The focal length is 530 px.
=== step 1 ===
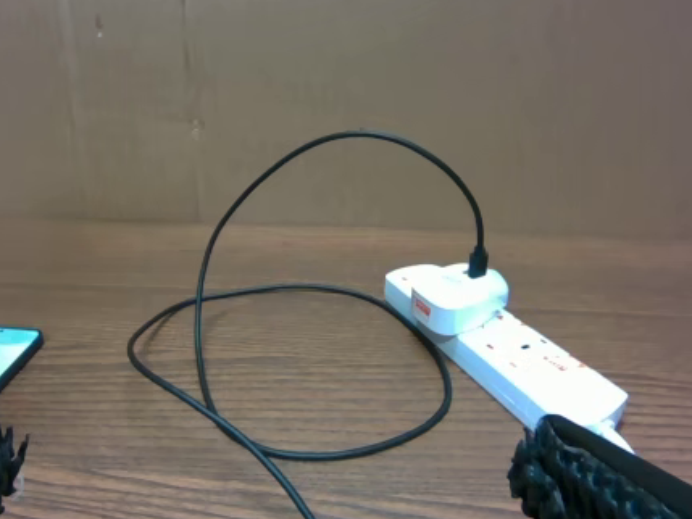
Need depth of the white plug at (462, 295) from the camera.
398mm
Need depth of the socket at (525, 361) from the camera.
375mm
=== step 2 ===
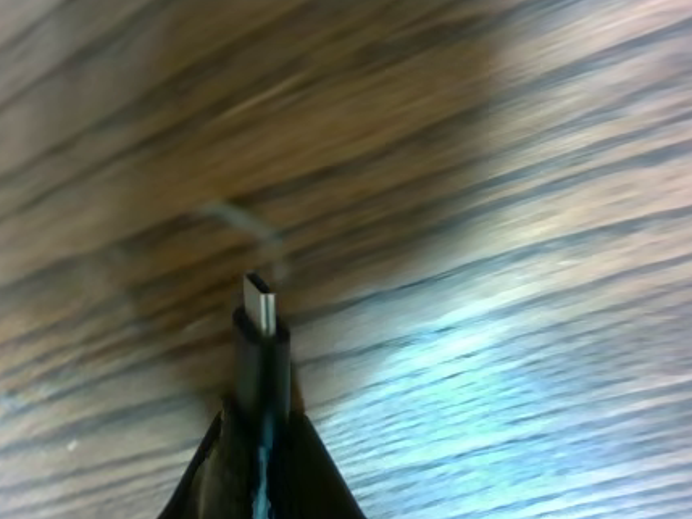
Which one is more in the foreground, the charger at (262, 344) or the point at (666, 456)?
the charger at (262, 344)
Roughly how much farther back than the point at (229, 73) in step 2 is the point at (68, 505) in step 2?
33mm
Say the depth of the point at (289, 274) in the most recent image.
84mm
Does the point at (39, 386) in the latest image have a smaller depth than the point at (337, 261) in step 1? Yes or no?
yes
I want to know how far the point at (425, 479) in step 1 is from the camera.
315mm
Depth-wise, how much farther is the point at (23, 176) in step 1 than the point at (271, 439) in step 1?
273mm
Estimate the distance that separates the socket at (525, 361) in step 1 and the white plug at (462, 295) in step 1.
61mm
